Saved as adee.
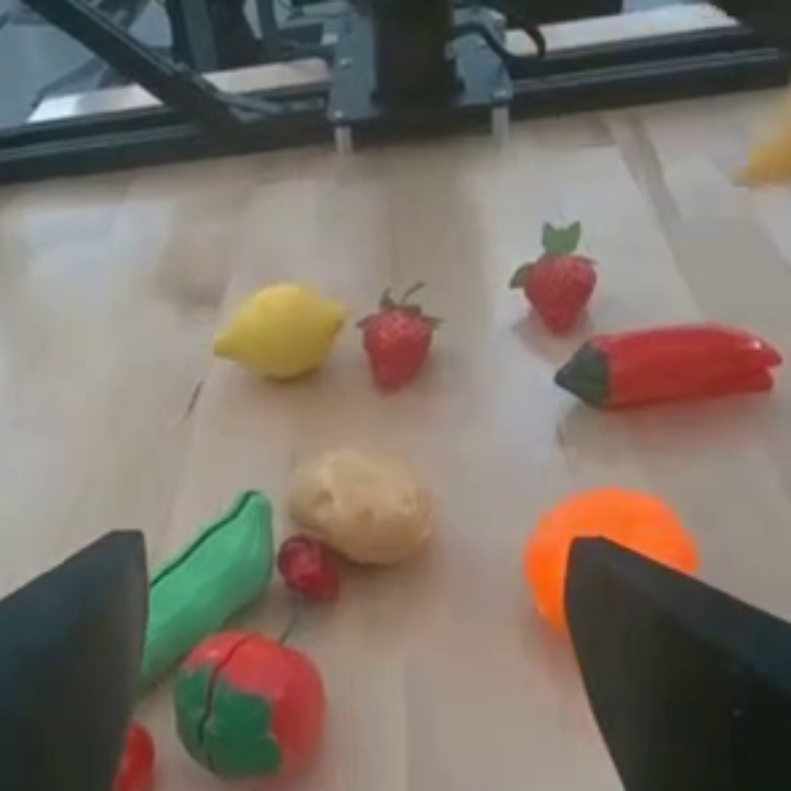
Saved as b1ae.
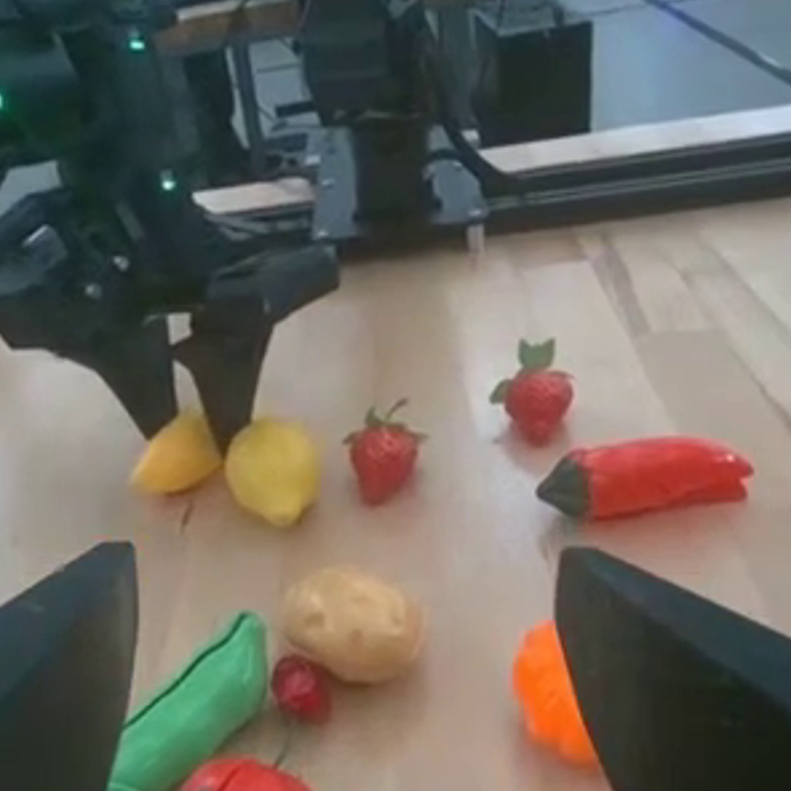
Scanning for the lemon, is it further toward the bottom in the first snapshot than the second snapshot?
no
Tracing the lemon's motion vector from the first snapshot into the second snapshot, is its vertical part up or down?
down
